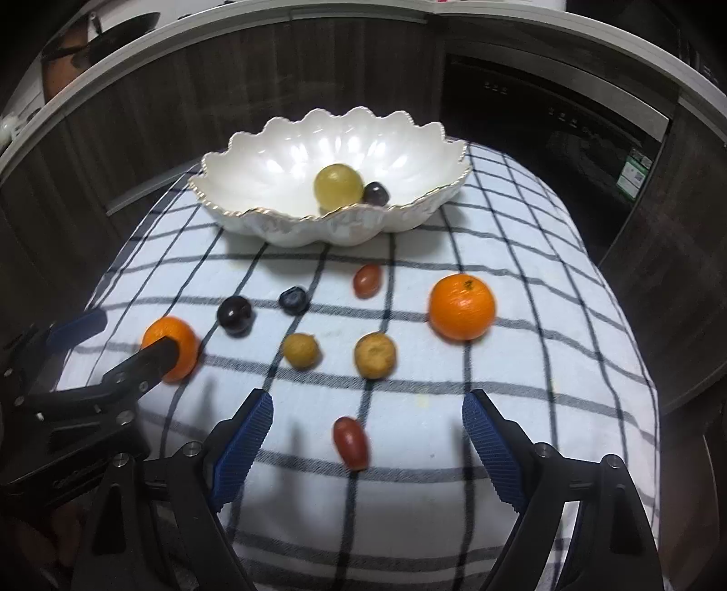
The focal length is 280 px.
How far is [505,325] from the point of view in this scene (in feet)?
0.618

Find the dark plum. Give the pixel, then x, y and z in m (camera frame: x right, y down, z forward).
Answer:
(235,315), at (-0.089, 0.001, 0.176)

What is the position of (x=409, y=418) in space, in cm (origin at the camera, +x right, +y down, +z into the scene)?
(2.4, 6.0, 15.3)

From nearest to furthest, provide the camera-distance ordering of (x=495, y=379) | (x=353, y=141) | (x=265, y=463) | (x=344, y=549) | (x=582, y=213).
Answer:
(x=344, y=549), (x=265, y=463), (x=495, y=379), (x=353, y=141), (x=582, y=213)

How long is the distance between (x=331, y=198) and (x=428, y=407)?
0.189m

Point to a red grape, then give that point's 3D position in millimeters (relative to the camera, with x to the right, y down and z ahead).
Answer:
(351, 442), at (-8, 66, 132)

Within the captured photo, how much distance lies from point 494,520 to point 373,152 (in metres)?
0.398

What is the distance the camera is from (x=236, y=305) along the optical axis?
179mm

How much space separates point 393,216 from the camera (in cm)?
18.9

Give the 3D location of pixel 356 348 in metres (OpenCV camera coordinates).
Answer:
(-0.006, 0.020, 0.161)

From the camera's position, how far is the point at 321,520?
0.381ft

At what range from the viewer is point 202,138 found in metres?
0.491

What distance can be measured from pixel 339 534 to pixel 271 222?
0.191 m

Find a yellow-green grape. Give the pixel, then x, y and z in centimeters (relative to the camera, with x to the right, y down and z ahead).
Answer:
(339, 185), at (-2.5, -11.3, 22.9)

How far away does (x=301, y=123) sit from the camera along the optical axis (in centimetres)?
32.0

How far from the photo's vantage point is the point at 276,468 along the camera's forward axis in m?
0.133

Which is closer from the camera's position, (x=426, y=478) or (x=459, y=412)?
(x=426, y=478)

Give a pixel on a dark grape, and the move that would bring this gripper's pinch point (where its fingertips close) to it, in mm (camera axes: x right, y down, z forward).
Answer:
[376, 193], offset (8, -151, 122)

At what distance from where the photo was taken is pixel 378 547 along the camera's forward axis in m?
0.106

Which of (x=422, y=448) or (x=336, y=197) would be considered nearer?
(x=422, y=448)

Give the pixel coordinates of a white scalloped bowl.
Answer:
(273,159)

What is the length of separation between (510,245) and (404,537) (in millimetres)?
256
